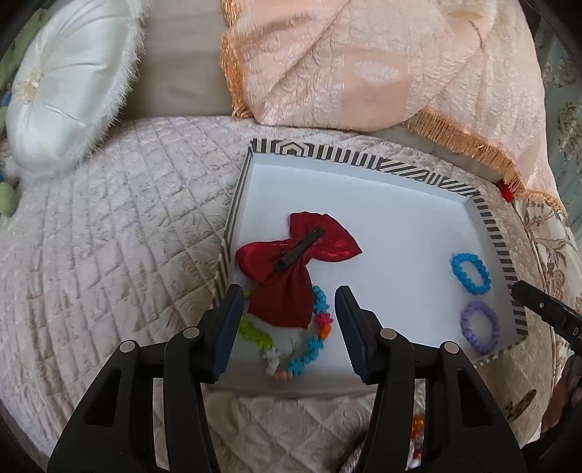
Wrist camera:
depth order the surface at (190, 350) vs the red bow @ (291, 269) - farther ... red bow @ (291, 269)
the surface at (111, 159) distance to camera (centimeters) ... 24.1
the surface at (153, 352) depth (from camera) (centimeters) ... 6.8
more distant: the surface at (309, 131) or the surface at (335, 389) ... surface at (309, 131)
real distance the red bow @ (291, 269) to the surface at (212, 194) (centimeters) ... 12.0
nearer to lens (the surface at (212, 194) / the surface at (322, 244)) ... surface at (322, 244)
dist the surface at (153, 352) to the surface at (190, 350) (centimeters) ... 1.8
